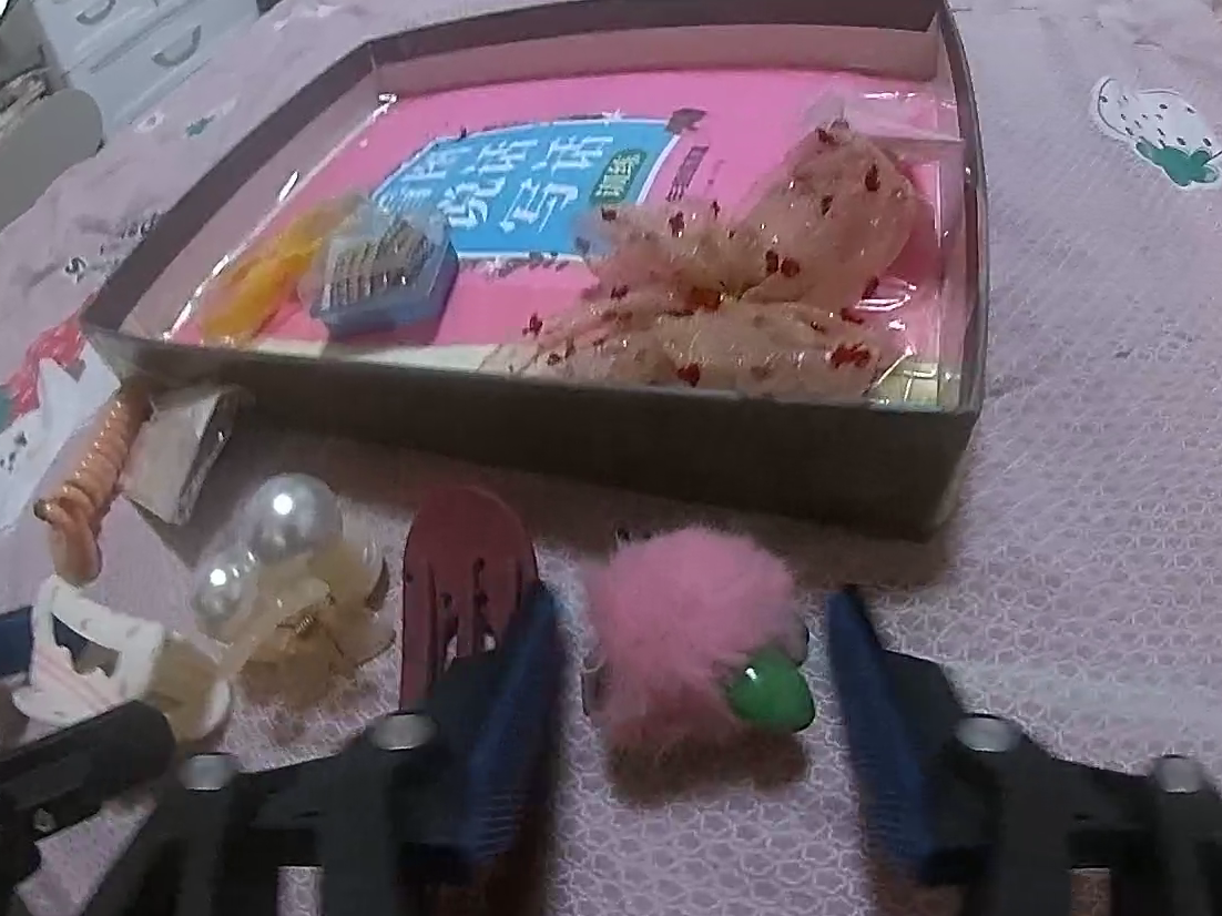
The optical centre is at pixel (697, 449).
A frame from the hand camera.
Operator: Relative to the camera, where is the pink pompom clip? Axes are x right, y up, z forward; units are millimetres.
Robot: (0, -27, 97)
